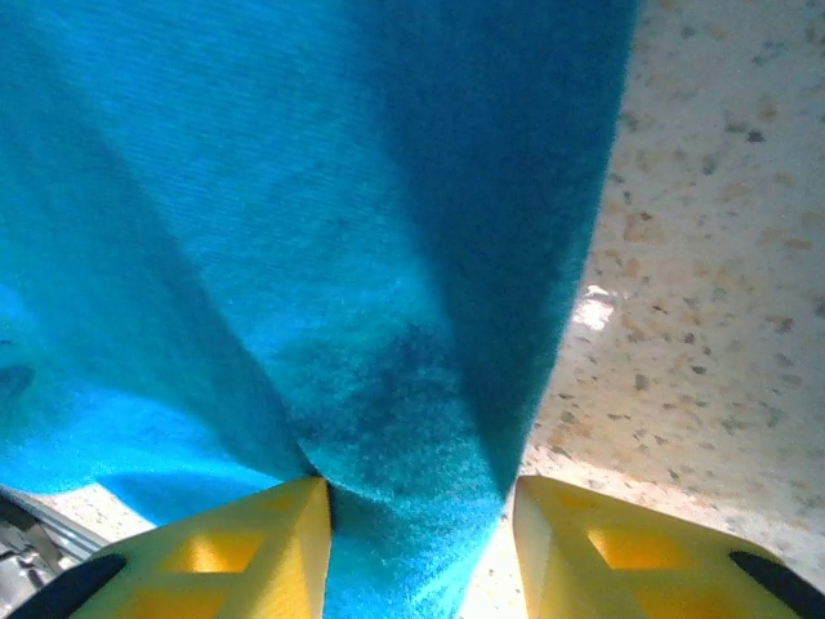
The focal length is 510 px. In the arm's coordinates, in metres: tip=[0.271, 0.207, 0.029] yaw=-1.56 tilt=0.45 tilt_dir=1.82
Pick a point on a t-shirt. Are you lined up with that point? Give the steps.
T-shirt: pixel (258, 194)
Spot straight below the gripper: (422, 500)
Offset right in the image ≈ -0.030 m
Offset up in the image ≈ 0.052 m
Image right, in the arm's axes = (cos(yaw), sin(yaw)) = (cos(-1.56), sin(-1.56)) = (0.011, -1.000)
Image up, in the arm's axes = (-sin(yaw), cos(yaw)) = (1.000, 0.011)
Move = offset right × image right + offset up × image up = -0.030 × (0.011, -1.000) + 0.052 × (1.000, 0.011) = (0.052, 0.031) m
Goal = tip + move = (0.271, 0.207) + (0.052, 0.031) = (0.323, 0.238) m
Distance to move = √(0.052² + 0.031²) = 0.061 m
Lined up (within 0.02 m)? 0.061 ≥ 0.02, so no
